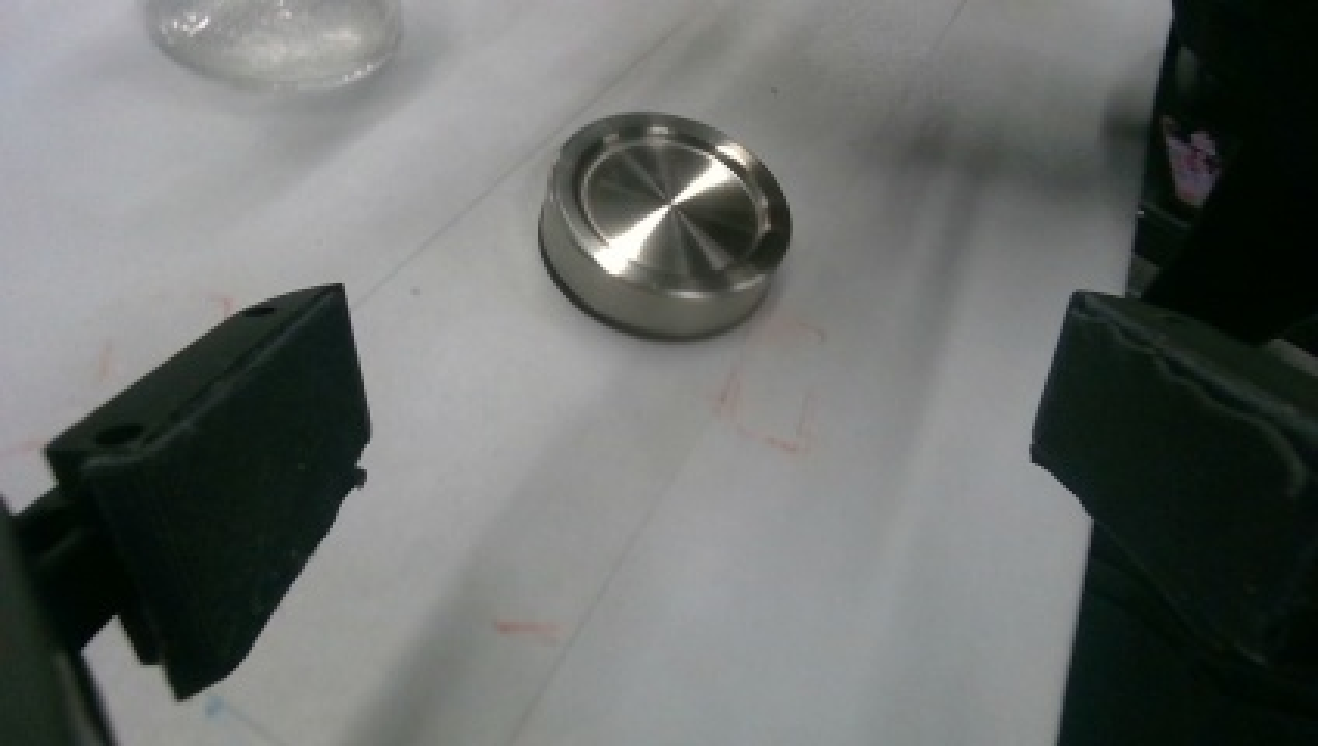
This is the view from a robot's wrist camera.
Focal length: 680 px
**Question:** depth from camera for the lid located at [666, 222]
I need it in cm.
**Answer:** 18.9 cm, roughly.

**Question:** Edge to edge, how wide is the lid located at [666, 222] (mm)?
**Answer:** Maybe 68 mm.

